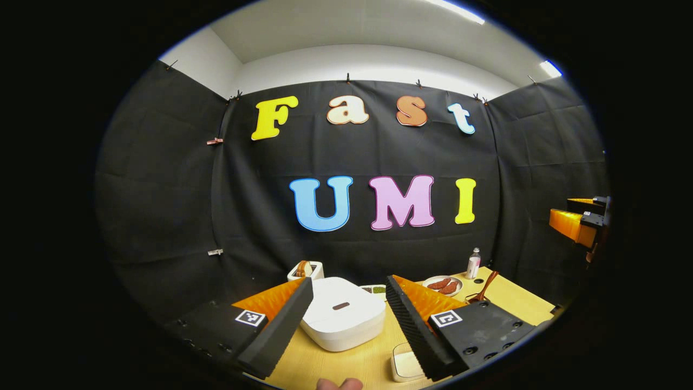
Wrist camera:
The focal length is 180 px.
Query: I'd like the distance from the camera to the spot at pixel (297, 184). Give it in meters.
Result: 0.855 meters
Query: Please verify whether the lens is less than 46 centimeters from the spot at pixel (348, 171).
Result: no
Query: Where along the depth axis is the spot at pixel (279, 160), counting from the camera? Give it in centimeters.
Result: 85.6 centimeters
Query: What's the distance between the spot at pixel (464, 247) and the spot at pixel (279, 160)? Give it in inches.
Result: 47.3 inches
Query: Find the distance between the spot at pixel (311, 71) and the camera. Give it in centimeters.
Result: 89.2 centimeters
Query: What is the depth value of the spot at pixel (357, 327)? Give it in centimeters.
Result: 29.6 centimeters
